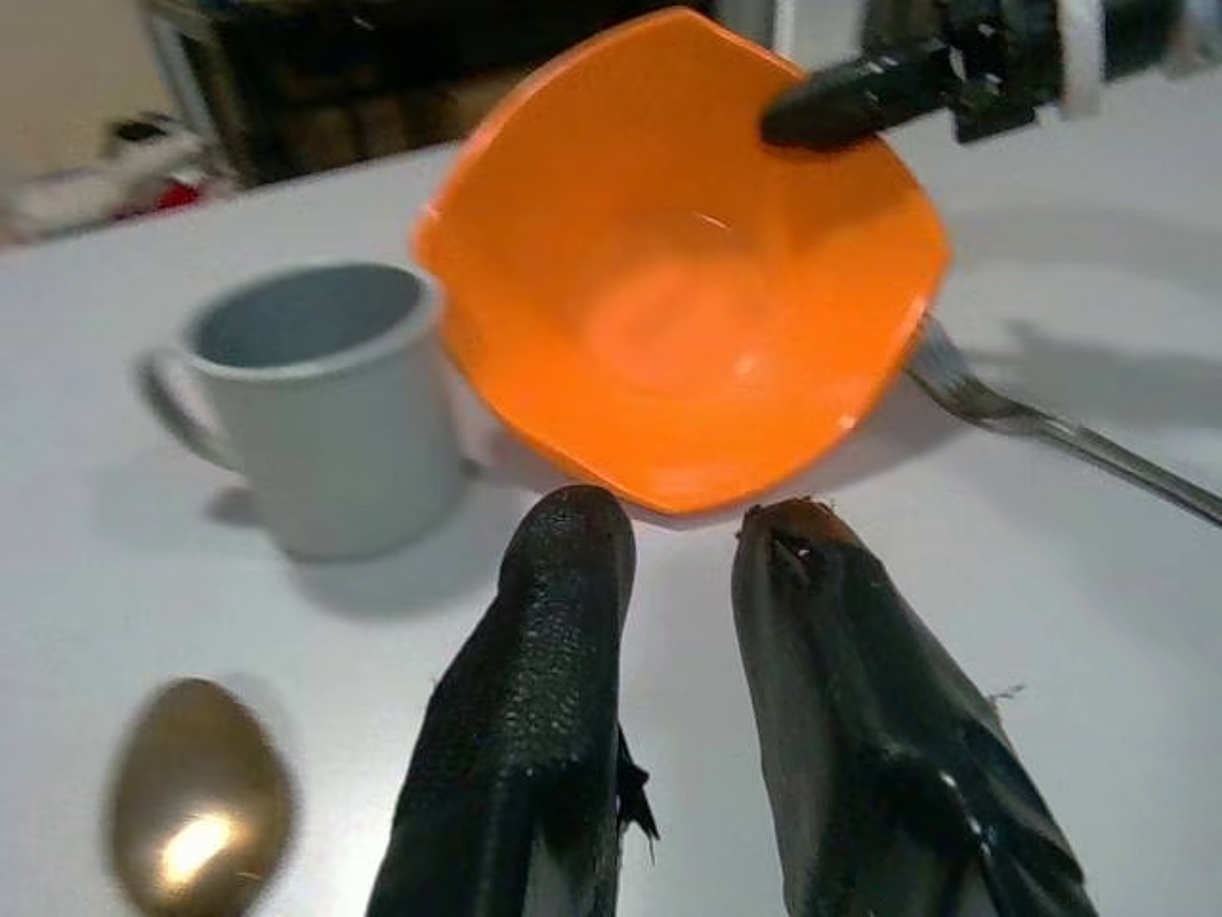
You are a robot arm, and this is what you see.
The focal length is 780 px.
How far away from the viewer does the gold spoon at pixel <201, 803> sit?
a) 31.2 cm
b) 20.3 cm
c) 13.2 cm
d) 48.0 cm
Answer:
b
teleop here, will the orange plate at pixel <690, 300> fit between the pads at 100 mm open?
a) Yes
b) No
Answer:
b
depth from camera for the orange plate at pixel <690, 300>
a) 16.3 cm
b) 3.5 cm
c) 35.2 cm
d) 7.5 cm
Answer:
c
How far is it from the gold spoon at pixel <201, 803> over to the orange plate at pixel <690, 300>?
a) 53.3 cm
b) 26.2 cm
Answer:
b
